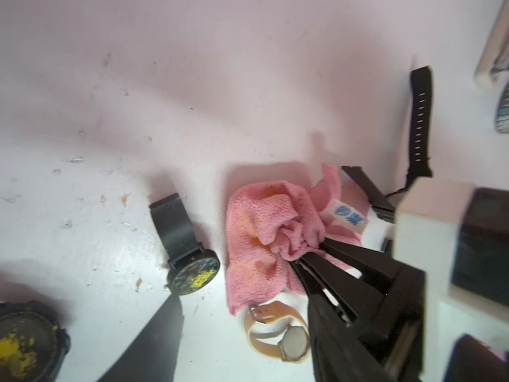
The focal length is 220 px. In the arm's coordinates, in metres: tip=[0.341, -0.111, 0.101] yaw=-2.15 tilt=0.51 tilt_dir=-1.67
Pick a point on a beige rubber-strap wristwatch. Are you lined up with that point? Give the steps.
Beige rubber-strap wristwatch: at (292, 351)
Going straight down, the gripper lands at: (193, 226)
Error right in the image: about 0.094 m
Error up in the image: about -0.147 m
Image right, in the arm's axes = (cos(yaw), sin(yaw)) = (cos(-2.15), sin(-2.15)) = (-0.547, -0.837)
Image up, in the arm's axes = (-sin(yaw), cos(yaw)) = (0.837, -0.547)
Move = error right * image right + error up * image up = 0.094 * (-0.547, -0.837) + (-0.147) * (0.837, -0.547) = (-0.174, 0.002) m
Target = tip + move = (0.341, -0.111) + (-0.174, 0.002) = (0.167, -0.109) m
Distance to move = sqrt((-0.174)^2 + 0.002^2) = 0.174 m
Lined up (within 0.02 m)? 0.174 >= 0.02, so no
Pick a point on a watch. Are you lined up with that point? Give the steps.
Watch: at (194, 262)
Going straight down, the gripper lands at: (193, 226)
Error right in the image: about -0.006 m
Error up in the image: about -0.017 m
Image right, in the arm's axes = (cos(yaw), sin(yaw)) = (cos(-2.15), sin(-2.15)) = (-0.547, -0.837)
Image up, in the arm's axes = (-sin(yaw), cos(yaw)) = (0.837, -0.547)
Move = error right * image right + error up * image up = -0.006 * (-0.547, -0.837) + (-0.017) * (0.837, -0.547) = (-0.011, 0.014) m
Target = tip + move = (0.341, -0.111) + (-0.011, 0.014) = (0.330, -0.097) m
Distance to move = sqrt((-0.011)^2 + 0.014^2) = 0.018 m
Lined up (within 0.02 m)? 0.018 < 0.02, so yes
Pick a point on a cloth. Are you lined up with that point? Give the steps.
Cloth: at (279, 219)
Going straight down, the gripper lands at: (193, 226)
Error right in the image: about 0.061 m
Error up in the image: about 0.005 m
Image right, in the arm's axes = (cos(yaw), sin(yaw)) = (cos(-2.15), sin(-2.15)) = (-0.547, -0.837)
Image up, in the arm's axes = (-sin(yaw), cos(yaw)) = (0.837, -0.547)
Move = error right * image right + error up * image up = 0.061 * (-0.547, -0.837) + 0.005 * (0.837, -0.547) = (-0.029, -0.054) m
Target = tip + move = (0.341, -0.111) + (-0.029, -0.054) = (0.312, -0.165) m
Distance to move = sqrt((-0.029)^2 + (-0.054)^2) = 0.061 m
Lined up (within 0.02 m)? 0.061 >= 0.02, so no
